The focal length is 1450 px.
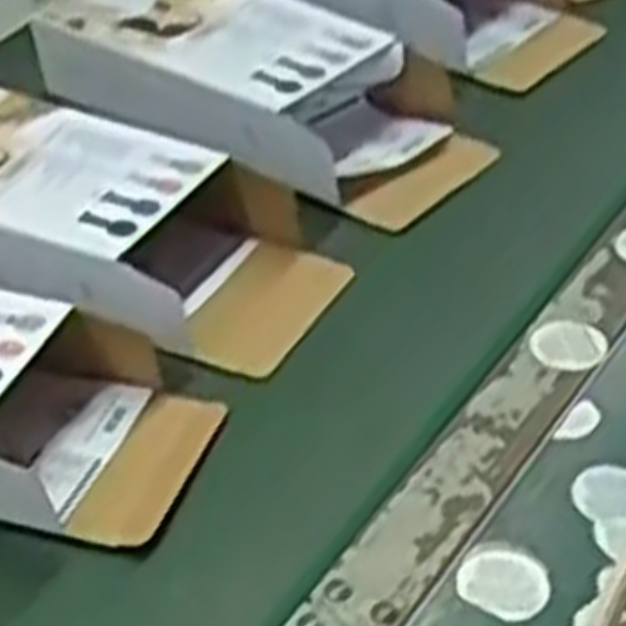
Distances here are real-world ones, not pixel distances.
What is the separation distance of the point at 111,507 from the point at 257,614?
0.08 metres

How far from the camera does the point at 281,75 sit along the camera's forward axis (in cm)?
71.2

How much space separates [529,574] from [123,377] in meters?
0.19

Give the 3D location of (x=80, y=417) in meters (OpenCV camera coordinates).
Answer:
(-0.100, 0.044, 0.618)

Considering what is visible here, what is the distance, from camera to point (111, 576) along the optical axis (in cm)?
55.4

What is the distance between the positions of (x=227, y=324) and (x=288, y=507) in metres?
0.12

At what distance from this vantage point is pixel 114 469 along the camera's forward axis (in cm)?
58.5

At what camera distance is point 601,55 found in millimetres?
788

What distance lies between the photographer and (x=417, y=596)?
1.744 feet

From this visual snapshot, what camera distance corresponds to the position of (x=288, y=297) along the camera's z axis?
670 mm

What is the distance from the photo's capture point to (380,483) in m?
0.57

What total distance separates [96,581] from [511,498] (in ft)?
0.55

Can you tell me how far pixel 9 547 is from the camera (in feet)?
1.88

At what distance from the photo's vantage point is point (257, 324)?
65.6 centimetres

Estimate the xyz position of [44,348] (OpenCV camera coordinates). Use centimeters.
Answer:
(-11.1, 1.4, 59.7)

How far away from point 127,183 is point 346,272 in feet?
0.35

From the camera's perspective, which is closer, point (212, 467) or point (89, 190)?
point (212, 467)

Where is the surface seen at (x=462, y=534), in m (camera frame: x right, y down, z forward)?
(0.057, 0.085, 0.554)

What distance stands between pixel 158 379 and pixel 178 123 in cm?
17.8

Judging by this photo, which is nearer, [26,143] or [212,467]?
[212,467]

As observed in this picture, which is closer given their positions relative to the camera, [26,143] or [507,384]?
[507,384]
